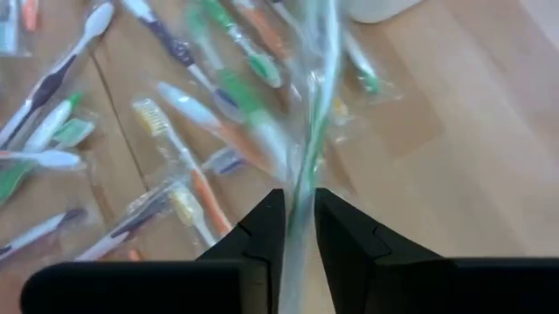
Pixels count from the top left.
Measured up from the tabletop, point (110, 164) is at 0 mm.
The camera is 202 mm above the tabletop.
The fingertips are 91 mm off the tabletop.
